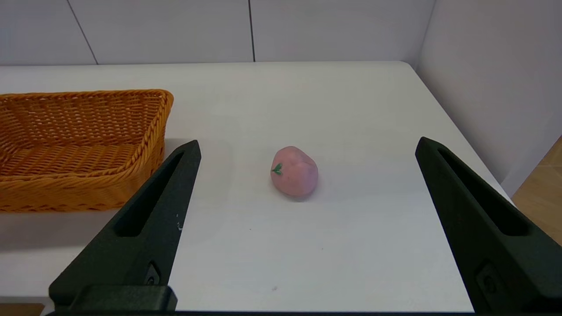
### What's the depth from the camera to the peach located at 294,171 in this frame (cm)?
30.8

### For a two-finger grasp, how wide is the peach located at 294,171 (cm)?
5.6

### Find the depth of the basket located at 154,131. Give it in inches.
12.9

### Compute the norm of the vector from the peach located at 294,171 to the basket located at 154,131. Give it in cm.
17.0

